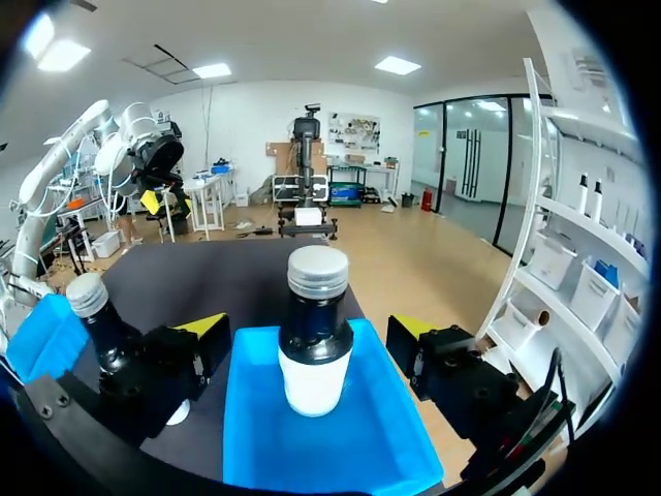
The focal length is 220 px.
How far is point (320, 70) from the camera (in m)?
3.081
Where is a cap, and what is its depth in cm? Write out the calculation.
Pixel: (317, 274)
Edges: (288, 272), (347, 272)
Apparent size = 347 − 288 = 59 px
Actual size ≈ 3.7 cm
Distance from the camera = focal length × actual size / apparent size = 220 × 3.7 / 59 = 13.8 cm
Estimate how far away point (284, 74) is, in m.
3.207
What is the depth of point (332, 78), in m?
3.413
